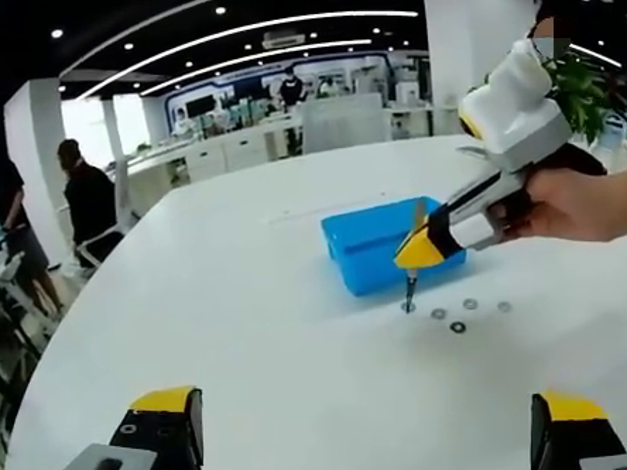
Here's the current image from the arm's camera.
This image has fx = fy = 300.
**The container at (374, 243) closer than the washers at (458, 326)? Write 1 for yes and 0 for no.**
0

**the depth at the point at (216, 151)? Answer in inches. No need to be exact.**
Depth: 102 inches.

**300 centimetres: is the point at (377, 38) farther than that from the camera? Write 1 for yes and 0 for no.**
1

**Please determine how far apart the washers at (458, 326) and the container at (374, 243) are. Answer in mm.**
About 188 millimetres.

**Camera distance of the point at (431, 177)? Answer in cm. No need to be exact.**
That's 66 centimetres.

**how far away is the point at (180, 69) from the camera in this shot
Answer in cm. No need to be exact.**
Estimated at 511 centimetres.

